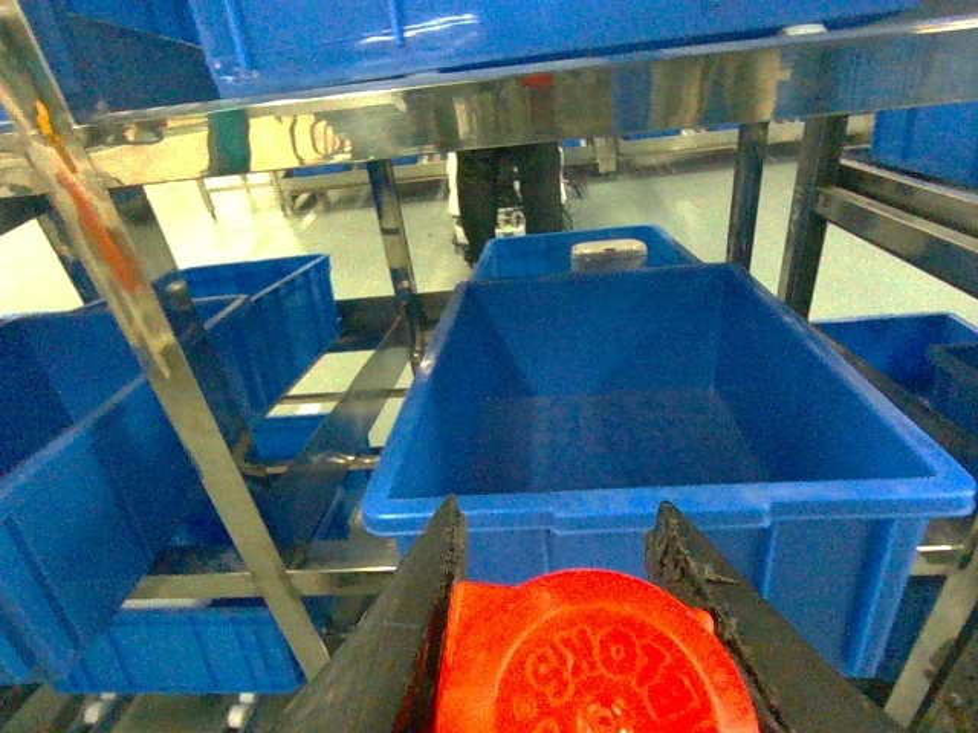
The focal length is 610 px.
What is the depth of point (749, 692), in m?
0.06
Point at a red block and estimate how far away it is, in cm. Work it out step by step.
Location: (598, 658)
Edge pixels: (443, 650), (728, 650)
Size in the image = 728 - 443 = 285 px
Actual size: about 3.2 cm
Depth = focal length * actual size / size in the image = 610 * 3.2 / 285 = 6.8 cm
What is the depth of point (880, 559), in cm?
35.6
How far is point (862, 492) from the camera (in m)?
0.34
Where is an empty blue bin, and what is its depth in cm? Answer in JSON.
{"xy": [856, 565], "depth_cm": 36.2}
